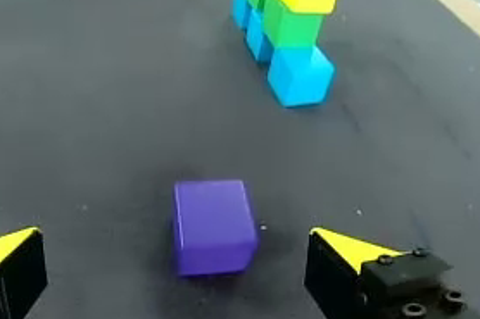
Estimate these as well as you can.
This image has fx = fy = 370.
The purple cube — how wide is it in reality?
Answer: 3.2 cm
